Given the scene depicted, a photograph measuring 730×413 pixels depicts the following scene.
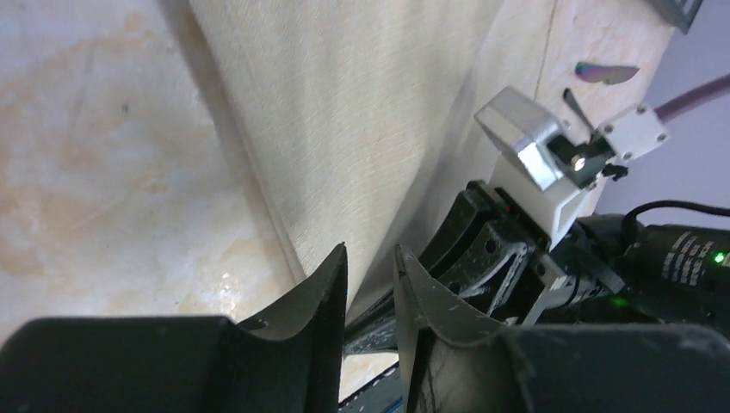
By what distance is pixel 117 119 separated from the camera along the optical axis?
11.6 cm

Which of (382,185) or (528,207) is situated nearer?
(528,207)

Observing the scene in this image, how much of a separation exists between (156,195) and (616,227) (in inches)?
10.48

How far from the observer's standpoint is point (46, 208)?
11.3 cm

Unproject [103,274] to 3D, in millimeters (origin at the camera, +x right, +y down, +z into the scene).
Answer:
(-96, 25, 133)

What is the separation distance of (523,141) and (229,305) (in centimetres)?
15.7

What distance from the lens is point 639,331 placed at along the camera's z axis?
0.107 feet

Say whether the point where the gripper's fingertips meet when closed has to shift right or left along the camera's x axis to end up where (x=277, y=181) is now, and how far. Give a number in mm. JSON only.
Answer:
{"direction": "left", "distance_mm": 42}

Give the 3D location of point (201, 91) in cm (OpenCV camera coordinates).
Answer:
(-6.0, -4.0, 13.0)

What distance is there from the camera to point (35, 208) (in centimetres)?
11.1

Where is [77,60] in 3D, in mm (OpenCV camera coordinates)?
(-83, -41, 104)

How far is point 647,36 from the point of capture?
467mm

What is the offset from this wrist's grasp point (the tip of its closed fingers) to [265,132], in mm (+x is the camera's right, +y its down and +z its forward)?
(-44, -50, 4)

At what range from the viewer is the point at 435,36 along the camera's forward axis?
20.0 cm

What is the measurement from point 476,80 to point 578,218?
11.5cm

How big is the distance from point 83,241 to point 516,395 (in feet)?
0.463

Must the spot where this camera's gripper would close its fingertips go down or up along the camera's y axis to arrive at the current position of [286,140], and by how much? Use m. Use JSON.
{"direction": "up", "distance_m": 0.048}

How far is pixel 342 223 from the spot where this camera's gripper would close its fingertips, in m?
0.059

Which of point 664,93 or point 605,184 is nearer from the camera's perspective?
point 664,93

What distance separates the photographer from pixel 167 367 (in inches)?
1.21

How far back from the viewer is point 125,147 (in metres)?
0.121

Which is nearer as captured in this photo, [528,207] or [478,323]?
[478,323]

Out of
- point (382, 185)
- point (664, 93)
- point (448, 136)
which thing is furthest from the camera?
point (664, 93)

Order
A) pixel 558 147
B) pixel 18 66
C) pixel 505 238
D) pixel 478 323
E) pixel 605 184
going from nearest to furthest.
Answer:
pixel 478 323, pixel 18 66, pixel 558 147, pixel 505 238, pixel 605 184

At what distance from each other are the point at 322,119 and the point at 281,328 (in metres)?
0.119

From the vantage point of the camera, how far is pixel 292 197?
0.583ft

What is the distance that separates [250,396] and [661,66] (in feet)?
2.476
